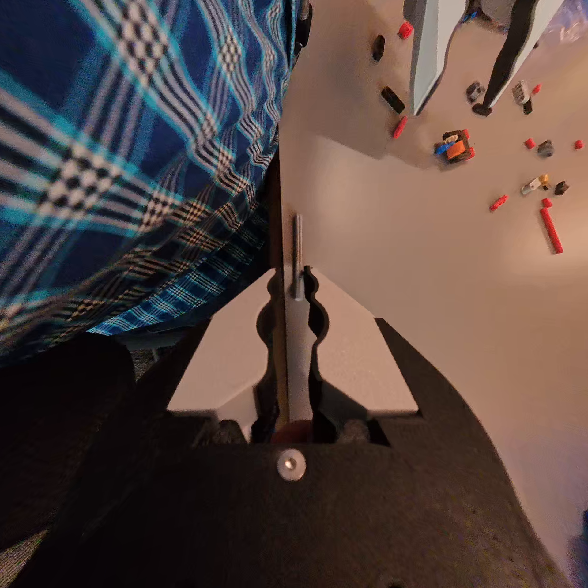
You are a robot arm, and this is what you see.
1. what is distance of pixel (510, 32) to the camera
6.2 inches
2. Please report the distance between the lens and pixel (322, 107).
7.2 inches
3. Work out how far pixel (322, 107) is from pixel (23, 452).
9.8 inches
